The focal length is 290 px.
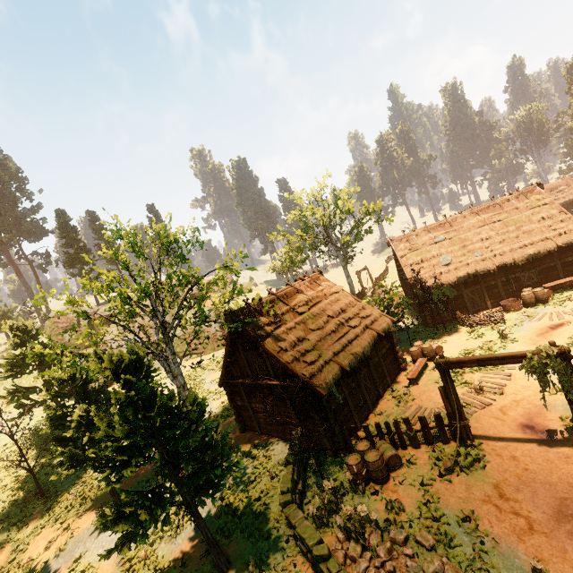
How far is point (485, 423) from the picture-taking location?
1204 cm

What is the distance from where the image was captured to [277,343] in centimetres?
1465

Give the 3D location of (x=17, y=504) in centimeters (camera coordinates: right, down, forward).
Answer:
(-1891, 1533, 2014)

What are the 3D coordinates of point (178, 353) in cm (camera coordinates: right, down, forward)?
(-1444, 893, 3834)

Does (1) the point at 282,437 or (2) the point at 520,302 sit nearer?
(1) the point at 282,437

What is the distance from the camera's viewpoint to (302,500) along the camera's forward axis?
1162 cm

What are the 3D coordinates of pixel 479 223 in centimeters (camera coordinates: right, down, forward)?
(1648, -539, 2447)

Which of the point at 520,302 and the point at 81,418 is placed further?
the point at 520,302

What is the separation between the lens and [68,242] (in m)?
47.3

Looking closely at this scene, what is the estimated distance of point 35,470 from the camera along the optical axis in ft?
74.4

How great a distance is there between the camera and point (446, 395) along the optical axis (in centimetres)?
1140

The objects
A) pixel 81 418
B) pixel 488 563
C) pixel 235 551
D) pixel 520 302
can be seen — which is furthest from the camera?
pixel 520 302

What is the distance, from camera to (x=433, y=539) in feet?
27.6

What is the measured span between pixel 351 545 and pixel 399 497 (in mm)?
2455

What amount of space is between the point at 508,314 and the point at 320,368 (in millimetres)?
16244

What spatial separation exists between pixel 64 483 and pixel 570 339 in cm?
3426

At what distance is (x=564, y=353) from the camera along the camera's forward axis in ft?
29.3

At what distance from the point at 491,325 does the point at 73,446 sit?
2629cm

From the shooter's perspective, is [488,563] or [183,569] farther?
[183,569]

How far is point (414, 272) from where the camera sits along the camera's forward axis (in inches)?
877

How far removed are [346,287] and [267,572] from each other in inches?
1814

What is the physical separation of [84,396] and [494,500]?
20.1 m

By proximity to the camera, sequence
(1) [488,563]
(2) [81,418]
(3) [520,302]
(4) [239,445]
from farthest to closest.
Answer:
(3) [520,302] → (4) [239,445] → (2) [81,418] → (1) [488,563]
